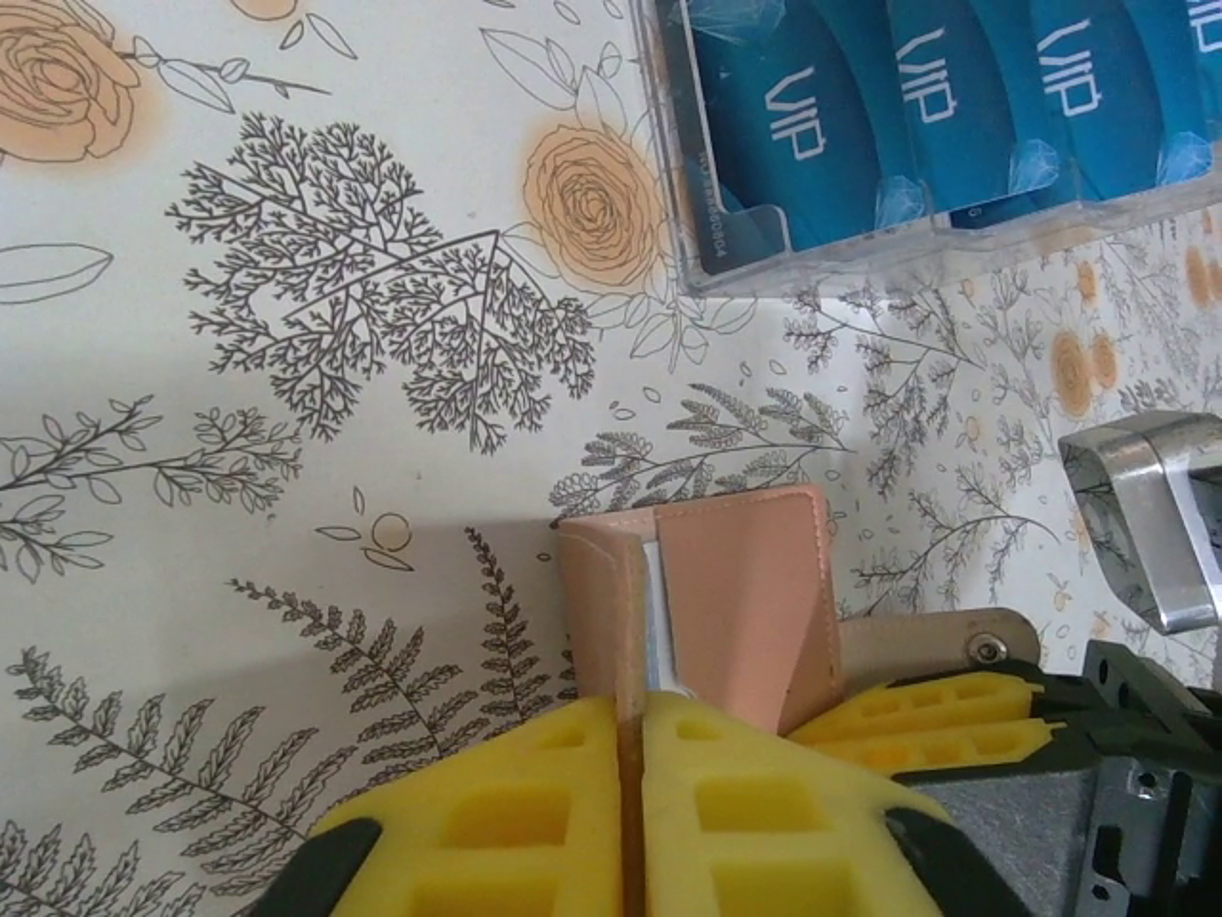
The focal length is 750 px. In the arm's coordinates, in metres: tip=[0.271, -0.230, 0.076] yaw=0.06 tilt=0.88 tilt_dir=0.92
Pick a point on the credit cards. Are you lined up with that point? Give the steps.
Credit cards: pixel (955, 98)
Going straight down, the gripper lands at: (432, 687)
Gap right in the image ≈ 0.099 m
Gap up in the image ≈ 0.130 m
Image right, in the arm's axes = (cos(yaw), sin(yaw)) = (cos(0.06), sin(0.06)) = (0.998, 0.060)
Image up, in the arm's axes = (-sin(yaw), cos(yaw)) = (-0.060, 0.998)
Move = gap right * image right + gap up * image up = 0.099 * (0.998, 0.060) + 0.130 * (-0.060, 0.998) = (0.091, 0.136) m
Goal = tip + move = (0.271, -0.230) + (0.091, 0.136) = (0.362, -0.094) m
Length of the move = sqrt(0.091^2 + 0.136^2) = 0.164 m
Lined up (within 0.02 m)? 0.164 >= 0.02, so no
